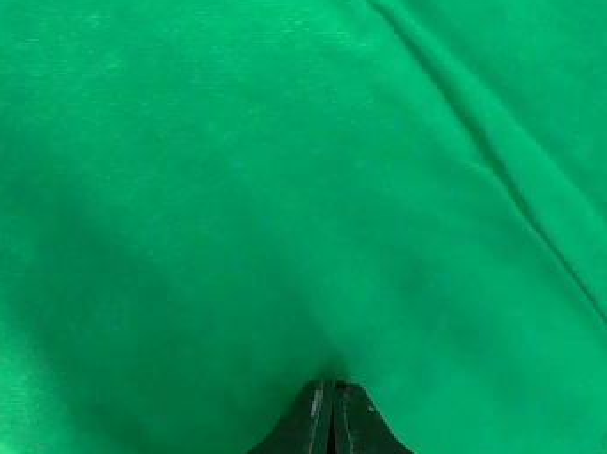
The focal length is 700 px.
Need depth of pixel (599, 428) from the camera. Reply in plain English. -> The distance between the lens and pixel (599, 428) is 17.6 centimeters.
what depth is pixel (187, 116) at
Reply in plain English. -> From the viewpoint of this photo, pixel (187, 116) is 12.8 centimeters away.
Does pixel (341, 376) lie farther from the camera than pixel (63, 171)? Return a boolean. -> true
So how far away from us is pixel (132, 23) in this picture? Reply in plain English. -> Seen from the camera, pixel (132, 23) lies at a depth of 12.1 centimeters.
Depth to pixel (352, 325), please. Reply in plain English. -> The camera is separated from pixel (352, 325) by 14.9 centimeters.
